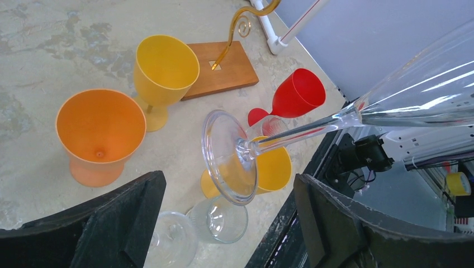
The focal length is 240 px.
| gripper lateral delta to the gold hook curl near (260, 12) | Right by 4.3 centimetres |
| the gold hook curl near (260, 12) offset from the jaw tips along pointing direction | 34.0 centimetres |
